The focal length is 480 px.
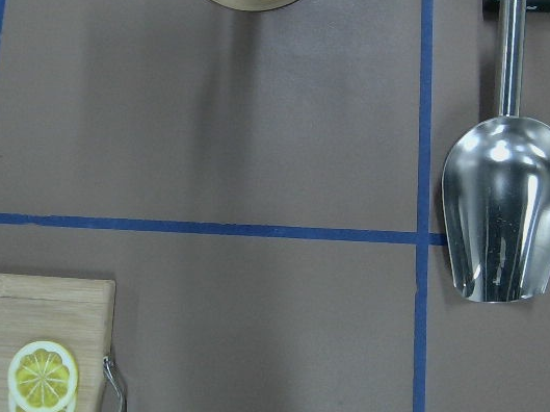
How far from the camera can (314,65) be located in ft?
1.408

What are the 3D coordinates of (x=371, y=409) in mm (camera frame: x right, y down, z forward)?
(79, 166, 397)

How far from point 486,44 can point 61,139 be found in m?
0.388

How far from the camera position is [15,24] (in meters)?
0.449

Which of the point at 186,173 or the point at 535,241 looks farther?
the point at 186,173

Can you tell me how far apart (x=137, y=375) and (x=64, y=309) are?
83mm

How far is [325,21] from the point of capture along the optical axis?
0.433 meters

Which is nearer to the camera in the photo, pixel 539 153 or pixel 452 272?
pixel 539 153

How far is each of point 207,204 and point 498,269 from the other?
0.795ft

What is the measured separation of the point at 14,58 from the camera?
17.52 inches

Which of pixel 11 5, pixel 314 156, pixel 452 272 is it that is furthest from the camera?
pixel 11 5

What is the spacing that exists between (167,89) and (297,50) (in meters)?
0.123

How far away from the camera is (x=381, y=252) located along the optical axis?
1.343 ft

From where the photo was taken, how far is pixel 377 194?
0.414 meters

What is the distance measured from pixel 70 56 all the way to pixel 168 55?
0.094m

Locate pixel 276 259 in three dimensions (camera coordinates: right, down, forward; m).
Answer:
(0.001, 0.046, 0.413)

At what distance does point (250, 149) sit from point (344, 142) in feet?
0.272

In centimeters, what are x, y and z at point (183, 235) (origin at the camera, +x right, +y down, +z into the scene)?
(-8.0, 2.6, 41.9)

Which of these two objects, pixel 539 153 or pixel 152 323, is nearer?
pixel 539 153

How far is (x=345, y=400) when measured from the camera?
1.308 ft

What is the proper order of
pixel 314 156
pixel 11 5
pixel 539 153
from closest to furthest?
pixel 539 153, pixel 314 156, pixel 11 5

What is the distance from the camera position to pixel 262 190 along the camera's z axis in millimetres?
420

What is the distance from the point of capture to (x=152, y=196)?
0.425m
